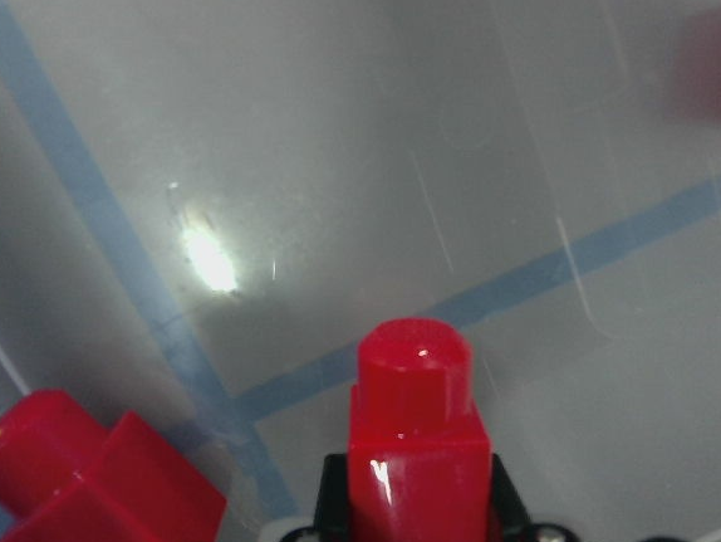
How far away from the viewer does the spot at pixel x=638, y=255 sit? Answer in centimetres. ~18.1 centimetres
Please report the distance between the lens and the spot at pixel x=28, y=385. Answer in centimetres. ~17.9 centimetres
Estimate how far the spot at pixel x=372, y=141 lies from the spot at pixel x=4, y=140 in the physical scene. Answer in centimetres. ~9.9 centimetres
